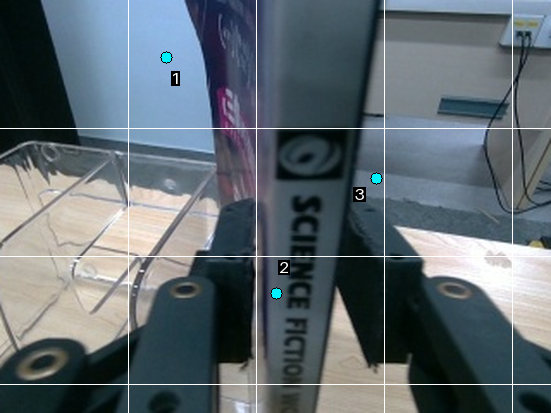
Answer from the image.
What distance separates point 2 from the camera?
0.06 m
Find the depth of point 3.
1.67 m
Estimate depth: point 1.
1.52 m
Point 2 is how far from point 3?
1.67 m
